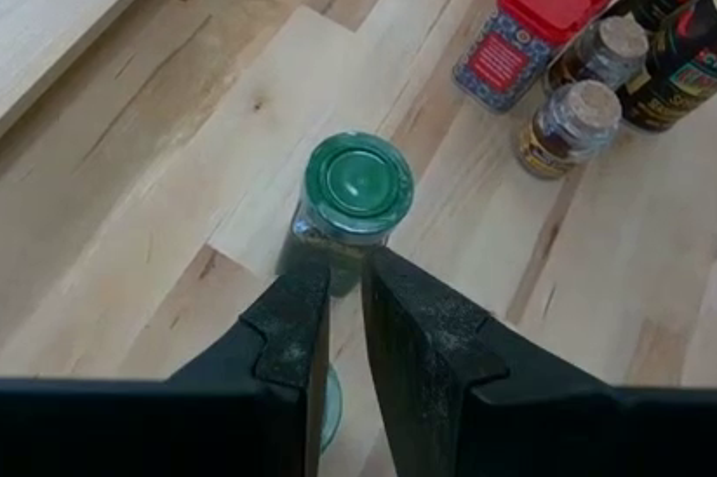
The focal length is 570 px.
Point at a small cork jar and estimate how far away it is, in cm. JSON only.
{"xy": [569, 129], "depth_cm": 31.4}
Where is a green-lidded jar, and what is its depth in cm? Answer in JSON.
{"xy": [357, 190], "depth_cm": 22.2}
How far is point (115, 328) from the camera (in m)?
0.296
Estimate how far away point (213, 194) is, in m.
0.332
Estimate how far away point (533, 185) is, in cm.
35.5
